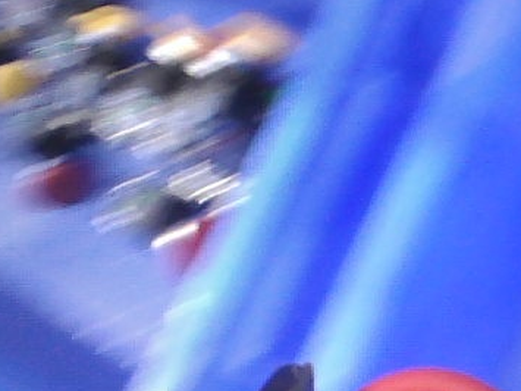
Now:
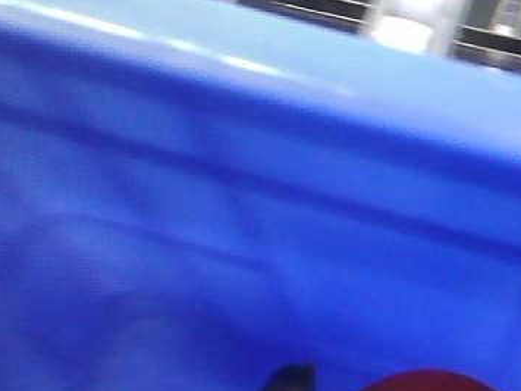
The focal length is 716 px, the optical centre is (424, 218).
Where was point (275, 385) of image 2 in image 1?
on the gripper
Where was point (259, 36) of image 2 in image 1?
out of view
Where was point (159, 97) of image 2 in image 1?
out of view
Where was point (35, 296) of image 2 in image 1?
out of view
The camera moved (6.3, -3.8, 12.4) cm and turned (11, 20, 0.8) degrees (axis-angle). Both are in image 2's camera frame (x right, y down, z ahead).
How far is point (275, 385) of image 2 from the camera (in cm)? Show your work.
Same point in image 1: it moves with the camera, so can't triangulate
Depth by eye ≈ 10.4 cm
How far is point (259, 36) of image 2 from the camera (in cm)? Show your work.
Same point in image 1: out of view, so can't triangulate
Depth by eye ≈ 10.2 cm
